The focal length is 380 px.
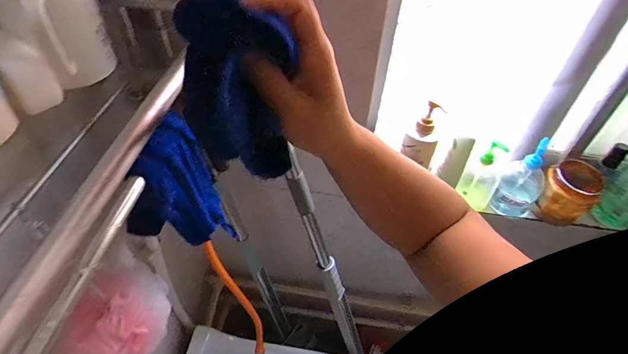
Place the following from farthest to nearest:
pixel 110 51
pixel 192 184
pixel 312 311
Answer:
1. pixel 312 311
2. pixel 192 184
3. pixel 110 51

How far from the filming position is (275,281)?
42.25 inches

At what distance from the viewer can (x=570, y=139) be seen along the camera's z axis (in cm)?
82.3

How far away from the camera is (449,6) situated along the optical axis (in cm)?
68.8

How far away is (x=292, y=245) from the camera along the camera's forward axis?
3.492ft

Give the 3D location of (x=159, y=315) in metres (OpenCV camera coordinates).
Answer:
(-0.214, 0.192, 0.523)

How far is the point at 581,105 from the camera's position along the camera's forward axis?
750 mm

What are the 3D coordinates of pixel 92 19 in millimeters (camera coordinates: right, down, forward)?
(-208, -148, 353)

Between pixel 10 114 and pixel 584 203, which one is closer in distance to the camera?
pixel 10 114

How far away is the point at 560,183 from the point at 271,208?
2.193ft

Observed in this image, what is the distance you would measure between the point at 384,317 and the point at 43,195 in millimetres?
955

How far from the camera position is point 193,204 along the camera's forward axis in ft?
1.51

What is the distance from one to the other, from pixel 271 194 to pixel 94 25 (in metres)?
0.69

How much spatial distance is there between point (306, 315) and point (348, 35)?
85.9 cm

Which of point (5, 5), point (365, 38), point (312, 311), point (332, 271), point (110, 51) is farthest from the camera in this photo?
point (312, 311)

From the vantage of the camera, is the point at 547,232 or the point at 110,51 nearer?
the point at 110,51

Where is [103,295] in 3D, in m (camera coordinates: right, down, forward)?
(-0.270, 0.152, 0.482)

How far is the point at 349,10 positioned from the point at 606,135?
0.60m

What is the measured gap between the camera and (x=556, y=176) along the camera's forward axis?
0.72 m

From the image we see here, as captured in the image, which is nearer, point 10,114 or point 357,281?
point 10,114

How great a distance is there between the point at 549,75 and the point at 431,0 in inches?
10.56

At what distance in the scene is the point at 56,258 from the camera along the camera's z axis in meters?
0.21

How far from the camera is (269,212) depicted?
1.03 metres
